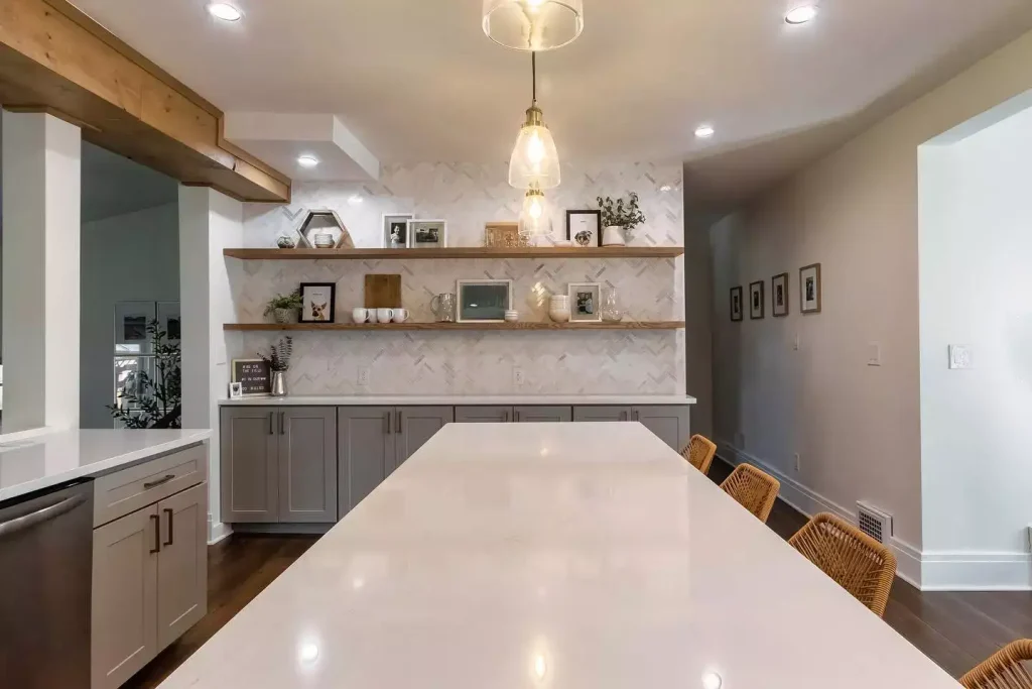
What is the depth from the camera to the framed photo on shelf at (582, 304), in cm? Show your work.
Edge pixels: (584, 283), (584, 322)
Physical size across the view ≈ 27.5 cm
Size in pixels = 322 - 283 = 39 px
Focal length ≈ 600 px
Depth = focal length * physical size / size in pixels = 600 * 27.5 / 39 = 423.1 cm
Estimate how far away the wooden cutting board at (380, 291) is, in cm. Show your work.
Edge pixels: (364, 291), (401, 291)
Physical size across the view ≈ 27.0 cm
Size in pixels = 401 - 364 = 37 px
Depth = focal length * physical size / size in pixels = 600 * 27.0 / 37 = 437.8 cm
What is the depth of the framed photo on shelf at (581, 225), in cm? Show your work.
Edge pixels: (587, 209), (587, 246)
Physical size across the view ≈ 26.0 cm
Size in pixels = 246 - 209 = 37 px
Depth = focal length * physical size / size in pixels = 600 * 26.0 / 37 = 421.6 cm
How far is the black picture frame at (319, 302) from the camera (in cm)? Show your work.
Edge pixels: (318, 282), (318, 323)
Physical size across the view ≈ 29.3 cm
Size in pixels = 323 - 282 = 41 px
Depth = focal length * physical size / size in pixels = 600 * 29.3 / 41 = 428.8 cm
